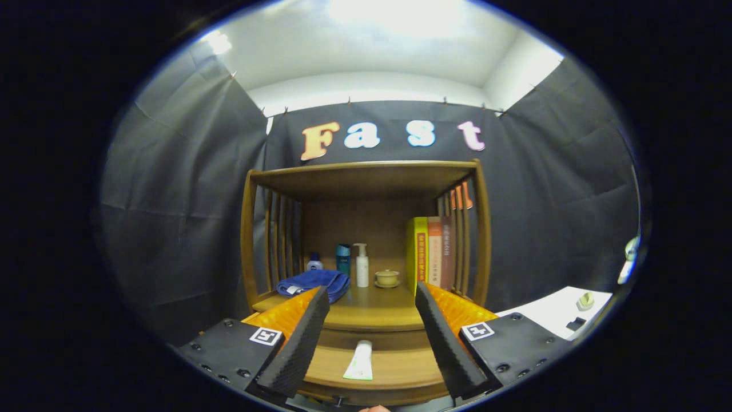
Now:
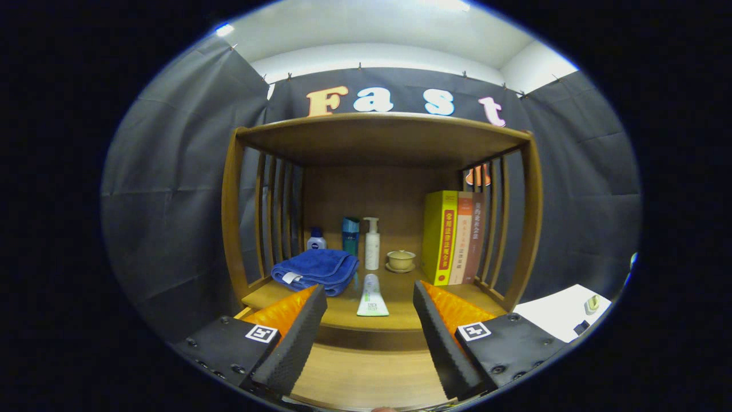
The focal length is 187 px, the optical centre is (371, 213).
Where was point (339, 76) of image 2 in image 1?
[331, 111]
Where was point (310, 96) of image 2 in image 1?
[305, 132]
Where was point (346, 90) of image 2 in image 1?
[338, 126]
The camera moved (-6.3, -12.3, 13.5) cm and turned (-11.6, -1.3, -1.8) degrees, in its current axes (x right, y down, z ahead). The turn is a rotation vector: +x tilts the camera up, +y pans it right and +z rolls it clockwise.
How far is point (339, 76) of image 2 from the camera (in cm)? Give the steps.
In image 1: (331, 111)
Lens distortion: too large to triangulate
Depth ≈ 87.1 cm
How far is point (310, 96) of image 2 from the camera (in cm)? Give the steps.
In image 1: (305, 132)
Lens distortion: too large to triangulate
Depth ≈ 89.2 cm
